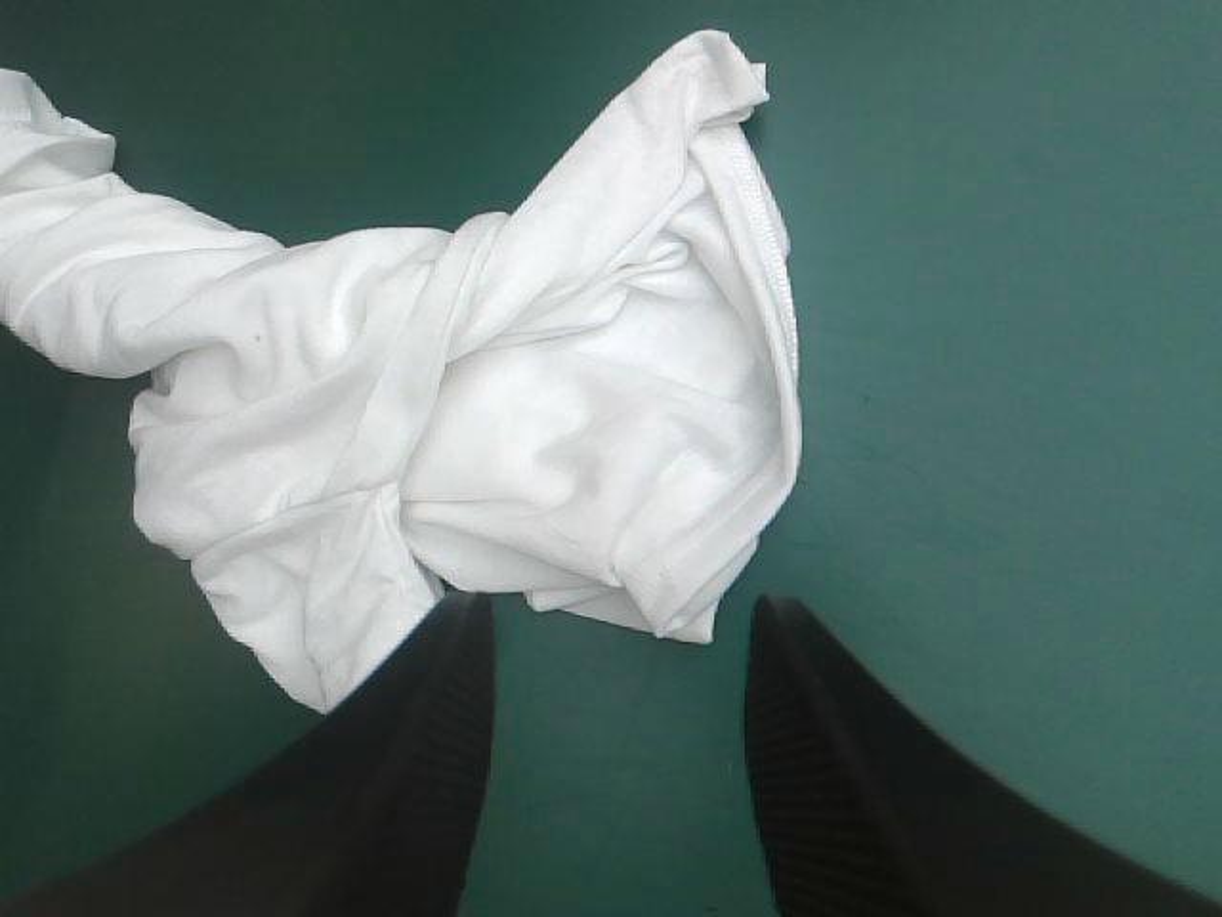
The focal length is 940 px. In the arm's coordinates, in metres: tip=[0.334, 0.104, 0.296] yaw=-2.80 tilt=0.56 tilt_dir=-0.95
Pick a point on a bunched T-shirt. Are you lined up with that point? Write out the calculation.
Bunched T-shirt: pixel (499, 402)
Going straight down, the gripper lands at: (705, 611)
Error right in the image ≈ -0.075 m
Error up in the image ≈ 0.072 m
Image right, in the arm's axes = (cos(yaw), sin(yaw)) = (cos(-2.80), sin(-2.80)) = (-0.942, -0.335)
Image up, in the arm's axes = (-sin(yaw), cos(yaw)) = (0.335, -0.942)
Move = error right × image right + error up × image up = -0.075 × (-0.942, -0.335) + 0.072 × (0.335, -0.942) = (0.095, -0.043) m
New position = tip + move = (0.334, 0.104) + (0.095, -0.043) = (0.429, 0.061) m
Distance to move = √(0.095² + (-0.043)²) = 0.104 m
Lined up (within 0.02 m)? 0.104 ≥ 0.02, so no
